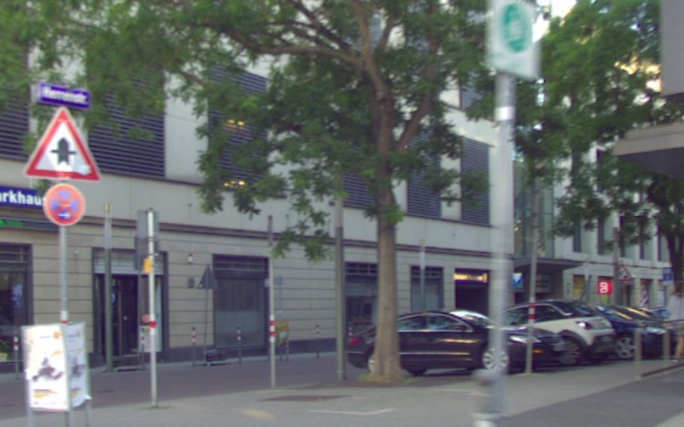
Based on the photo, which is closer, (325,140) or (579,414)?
(579,414)

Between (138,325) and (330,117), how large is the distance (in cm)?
1159

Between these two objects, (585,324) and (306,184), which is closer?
(306,184)

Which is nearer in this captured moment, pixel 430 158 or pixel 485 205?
pixel 430 158

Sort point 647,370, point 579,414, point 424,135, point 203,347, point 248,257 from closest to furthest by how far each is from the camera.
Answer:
point 579,414
point 647,370
point 424,135
point 203,347
point 248,257

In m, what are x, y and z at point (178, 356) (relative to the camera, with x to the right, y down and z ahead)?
(-4.96, 4.17, 24.92)

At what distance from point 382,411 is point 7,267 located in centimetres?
1626

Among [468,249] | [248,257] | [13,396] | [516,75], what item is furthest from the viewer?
[468,249]

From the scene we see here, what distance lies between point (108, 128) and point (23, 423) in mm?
16951

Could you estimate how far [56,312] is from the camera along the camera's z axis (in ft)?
74.5

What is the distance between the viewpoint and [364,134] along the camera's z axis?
59.9 ft

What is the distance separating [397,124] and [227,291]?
2788cm

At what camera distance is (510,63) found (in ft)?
16.1

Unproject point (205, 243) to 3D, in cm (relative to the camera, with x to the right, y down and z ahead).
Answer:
(-454, 96, 2769)

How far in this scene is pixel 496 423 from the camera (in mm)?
7753

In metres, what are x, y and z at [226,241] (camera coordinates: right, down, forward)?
(-3.96, 0.91, 28.57)

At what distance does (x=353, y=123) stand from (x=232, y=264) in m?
13.5

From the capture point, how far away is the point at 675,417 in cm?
794

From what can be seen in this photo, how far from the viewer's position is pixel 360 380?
42.2 feet

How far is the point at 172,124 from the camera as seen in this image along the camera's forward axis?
27105 mm

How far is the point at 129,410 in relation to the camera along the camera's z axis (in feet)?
31.0

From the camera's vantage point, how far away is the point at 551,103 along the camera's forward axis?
603 inches

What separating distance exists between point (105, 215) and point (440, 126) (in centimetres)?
991
